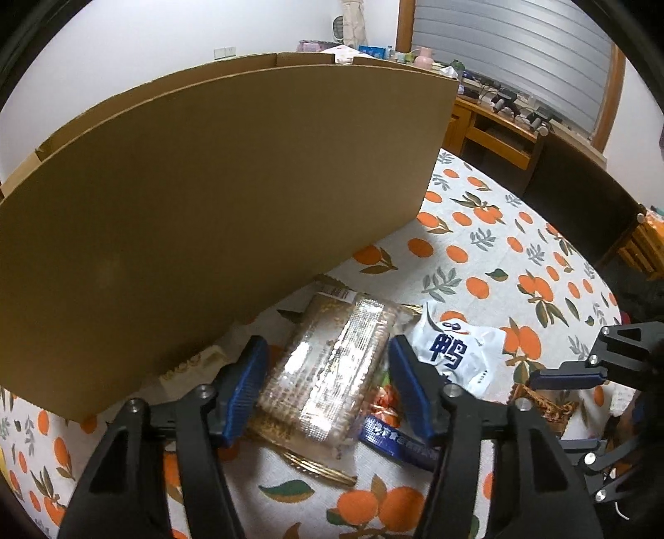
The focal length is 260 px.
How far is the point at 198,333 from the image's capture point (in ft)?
0.38

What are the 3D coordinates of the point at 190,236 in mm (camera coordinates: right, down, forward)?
(-47, -13, 76)

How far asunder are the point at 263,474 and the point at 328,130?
0.15 m

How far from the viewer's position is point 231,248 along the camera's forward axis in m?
0.09

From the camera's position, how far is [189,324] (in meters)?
0.10

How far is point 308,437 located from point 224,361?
55 millimetres

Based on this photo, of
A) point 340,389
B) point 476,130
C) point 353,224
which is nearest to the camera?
point 340,389

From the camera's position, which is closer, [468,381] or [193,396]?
[193,396]

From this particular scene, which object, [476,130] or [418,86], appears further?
[476,130]

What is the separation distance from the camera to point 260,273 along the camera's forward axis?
118mm

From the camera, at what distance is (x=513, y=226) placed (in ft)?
0.71

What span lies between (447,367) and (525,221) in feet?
0.77

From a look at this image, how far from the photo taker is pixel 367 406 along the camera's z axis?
9.9 cm

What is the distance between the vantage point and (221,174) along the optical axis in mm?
69

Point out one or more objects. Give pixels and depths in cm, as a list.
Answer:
- blue-edged packet (394,444): 9.5 cm
- gold-edged packet (320,469): 8.4 cm
- tall cardboard box (208,207): 7.4 cm

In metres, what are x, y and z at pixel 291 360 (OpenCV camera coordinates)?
(-0.017, 0.037, 0.107)

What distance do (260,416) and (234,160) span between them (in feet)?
0.32

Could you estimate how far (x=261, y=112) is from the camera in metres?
0.06
